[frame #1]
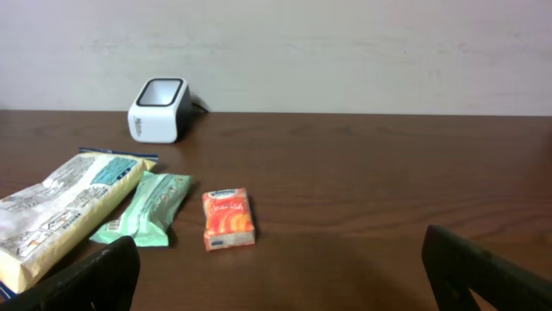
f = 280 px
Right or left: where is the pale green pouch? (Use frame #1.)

Left.

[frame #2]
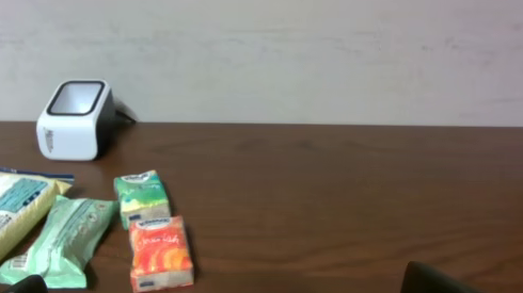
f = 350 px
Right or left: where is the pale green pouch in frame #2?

Left.

